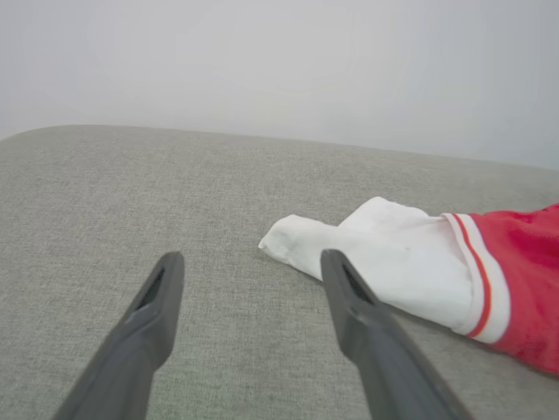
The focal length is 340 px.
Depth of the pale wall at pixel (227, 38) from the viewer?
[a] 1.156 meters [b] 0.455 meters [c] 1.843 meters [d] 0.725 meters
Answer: b
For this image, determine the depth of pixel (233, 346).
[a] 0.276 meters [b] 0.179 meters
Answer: b
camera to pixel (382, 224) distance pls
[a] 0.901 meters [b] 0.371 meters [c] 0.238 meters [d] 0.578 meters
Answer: c
